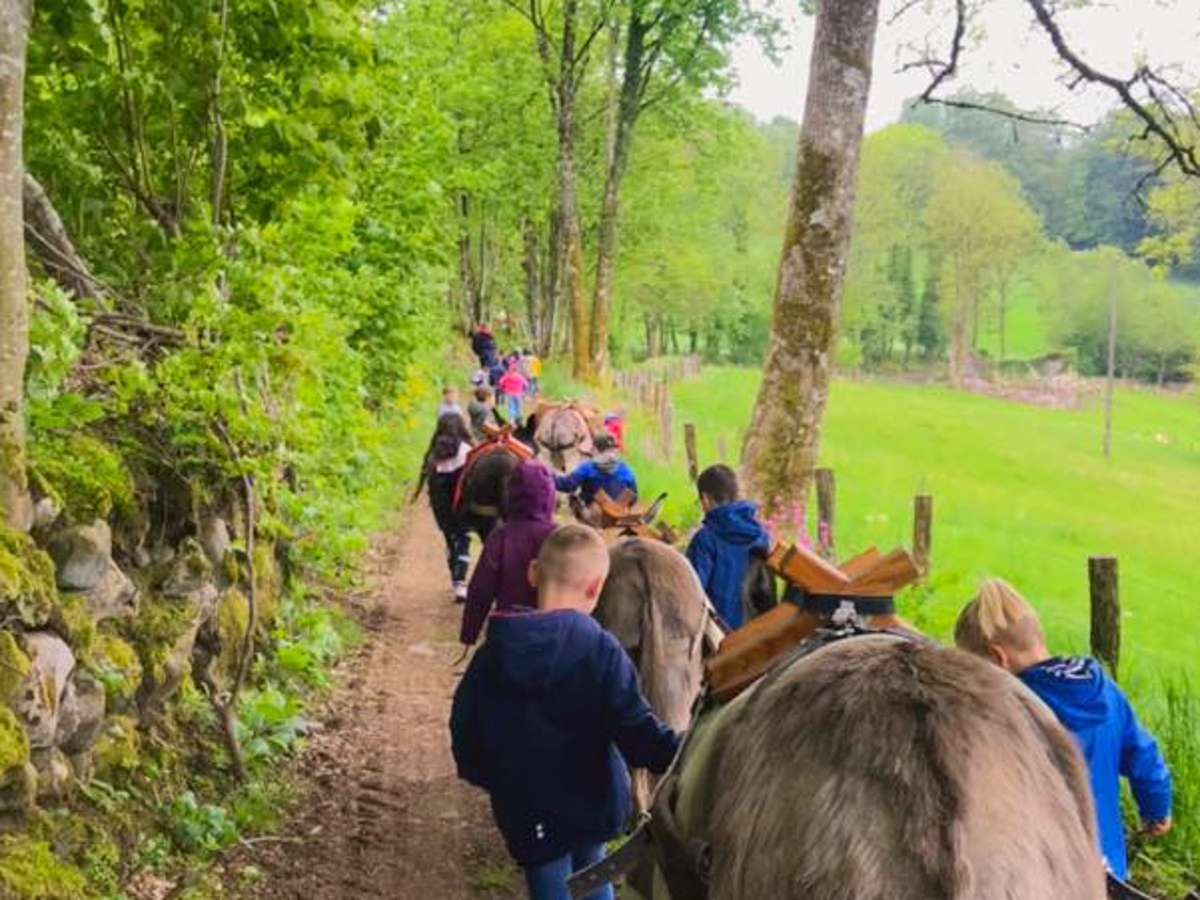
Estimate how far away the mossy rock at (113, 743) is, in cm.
459.4
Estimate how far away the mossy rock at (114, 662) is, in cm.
455.9
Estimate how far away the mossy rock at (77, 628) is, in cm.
424.2
